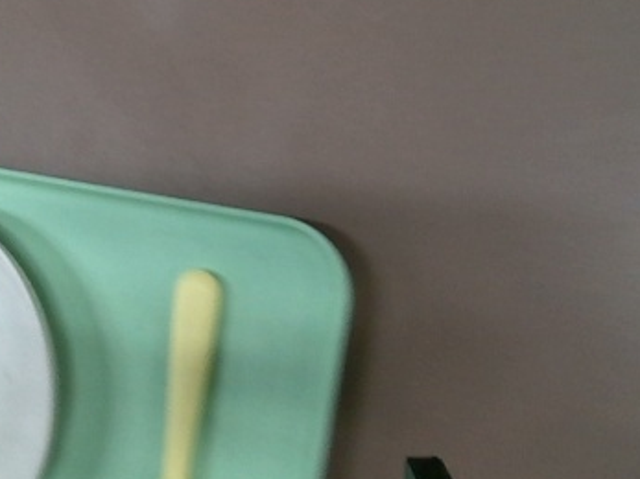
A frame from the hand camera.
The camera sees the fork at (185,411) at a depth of 13.6 inches.
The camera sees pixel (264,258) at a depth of 13.2 inches.
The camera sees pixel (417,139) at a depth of 12.5 inches.
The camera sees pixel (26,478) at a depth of 14.4 inches.
